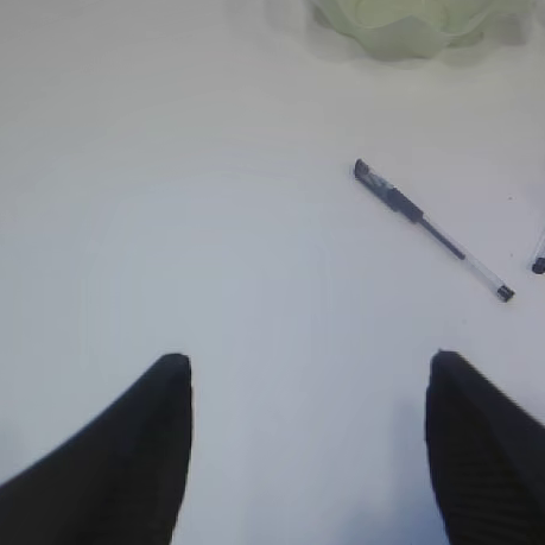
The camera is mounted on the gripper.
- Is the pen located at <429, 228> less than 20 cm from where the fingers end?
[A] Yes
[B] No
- B
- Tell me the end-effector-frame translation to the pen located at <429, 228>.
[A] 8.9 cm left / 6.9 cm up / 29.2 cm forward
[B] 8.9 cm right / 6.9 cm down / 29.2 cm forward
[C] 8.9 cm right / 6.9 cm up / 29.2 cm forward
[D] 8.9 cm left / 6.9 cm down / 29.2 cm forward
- B
